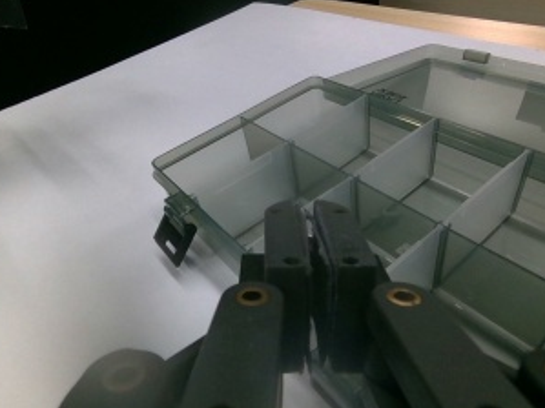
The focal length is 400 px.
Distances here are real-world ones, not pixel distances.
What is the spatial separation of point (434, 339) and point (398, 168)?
0.524 ft

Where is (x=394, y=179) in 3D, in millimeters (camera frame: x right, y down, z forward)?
(64, -13, 210)

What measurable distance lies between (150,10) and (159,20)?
2.8 centimetres

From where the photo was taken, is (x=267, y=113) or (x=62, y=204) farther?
(x=62, y=204)

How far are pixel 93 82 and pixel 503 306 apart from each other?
1.521ft

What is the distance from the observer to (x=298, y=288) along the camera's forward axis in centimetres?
7.5

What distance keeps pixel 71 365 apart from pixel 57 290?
0.175ft

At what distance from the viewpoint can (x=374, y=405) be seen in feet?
0.219

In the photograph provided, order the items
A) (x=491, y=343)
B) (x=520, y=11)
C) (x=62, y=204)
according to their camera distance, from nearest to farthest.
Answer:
(x=491, y=343)
(x=62, y=204)
(x=520, y=11)

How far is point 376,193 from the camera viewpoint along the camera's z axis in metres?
0.176

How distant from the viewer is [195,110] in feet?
1.174

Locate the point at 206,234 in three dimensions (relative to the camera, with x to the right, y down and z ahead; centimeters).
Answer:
(-3.4, 1.6, 20.5)

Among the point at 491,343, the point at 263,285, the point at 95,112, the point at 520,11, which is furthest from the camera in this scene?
the point at 520,11

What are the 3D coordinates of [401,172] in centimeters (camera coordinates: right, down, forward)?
(6.9, -1.7, 21.1)

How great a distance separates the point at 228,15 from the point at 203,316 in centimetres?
48.7

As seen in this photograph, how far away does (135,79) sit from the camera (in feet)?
1.444

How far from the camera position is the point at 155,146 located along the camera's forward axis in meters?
0.321

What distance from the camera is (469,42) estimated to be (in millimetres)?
359

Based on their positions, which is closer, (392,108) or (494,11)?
(392,108)

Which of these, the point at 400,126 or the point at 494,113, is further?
the point at 494,113

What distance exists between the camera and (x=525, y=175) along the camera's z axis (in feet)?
0.604

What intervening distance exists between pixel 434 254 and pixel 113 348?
0.151 m

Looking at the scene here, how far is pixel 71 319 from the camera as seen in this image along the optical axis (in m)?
0.204
